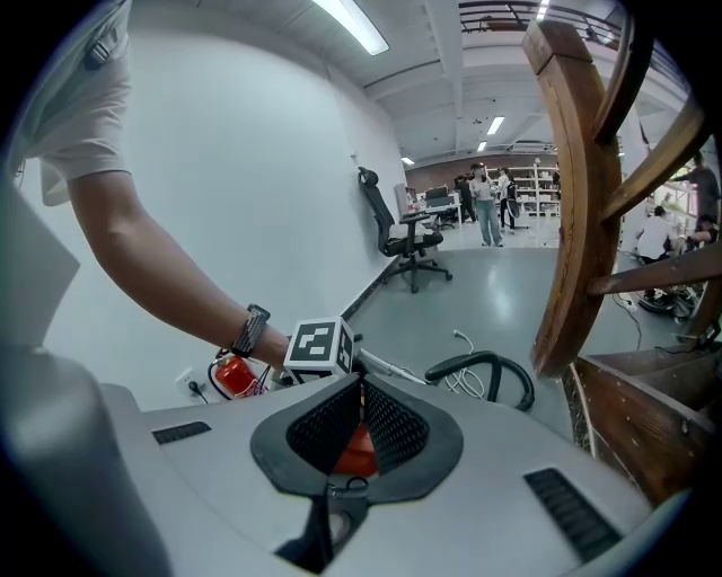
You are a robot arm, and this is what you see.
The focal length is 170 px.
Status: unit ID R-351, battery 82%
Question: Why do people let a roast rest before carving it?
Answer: Resting lets the juices settle back through the meat, so less runs out when it is cut.

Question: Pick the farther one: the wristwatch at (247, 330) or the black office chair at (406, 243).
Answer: The black office chair.

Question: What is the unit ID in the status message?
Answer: The unit ID is R-351.

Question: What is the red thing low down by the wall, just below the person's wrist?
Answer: It looks like a red fire extinguisher.

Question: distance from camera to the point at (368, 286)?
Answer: About 157 cm.

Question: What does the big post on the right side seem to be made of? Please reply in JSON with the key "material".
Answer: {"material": "wood"}

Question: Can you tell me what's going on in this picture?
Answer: A fisheye view shows a person's arm reaching in beside a gripper with a black-and-white marker cube, with an office chair, a wooden staircase and several people in a bright workspace beyond.

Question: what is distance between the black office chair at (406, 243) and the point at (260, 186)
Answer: About 112 cm.

